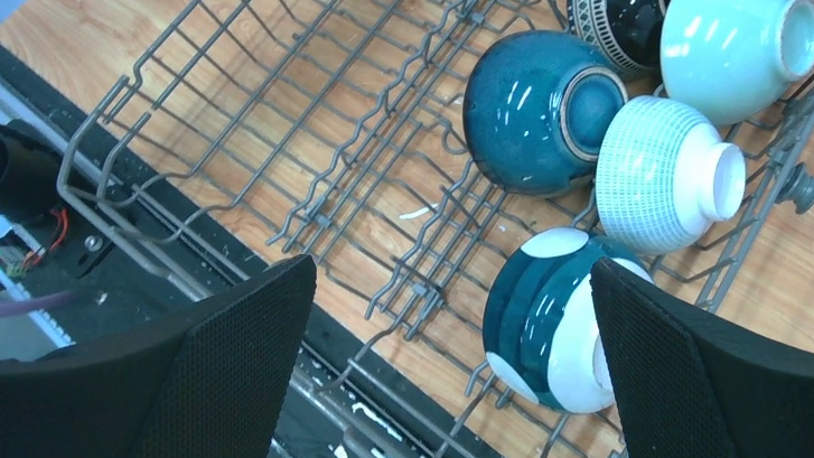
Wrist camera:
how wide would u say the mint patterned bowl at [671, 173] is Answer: A gripper closing on the mint patterned bowl at [671, 173] needs an opening of about 94 millimetres.
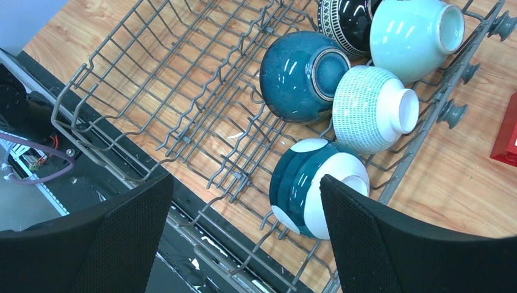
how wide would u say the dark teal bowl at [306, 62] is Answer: A gripper closing on the dark teal bowl at [306, 62] needs an opening of about 94 millimetres.
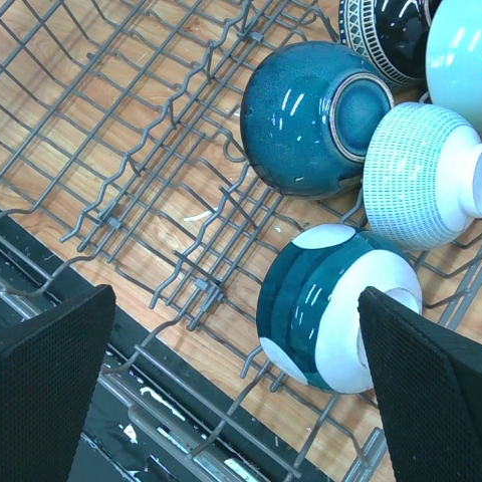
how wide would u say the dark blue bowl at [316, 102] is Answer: A gripper closing on the dark blue bowl at [316, 102] needs an opening of about 95 millimetres.
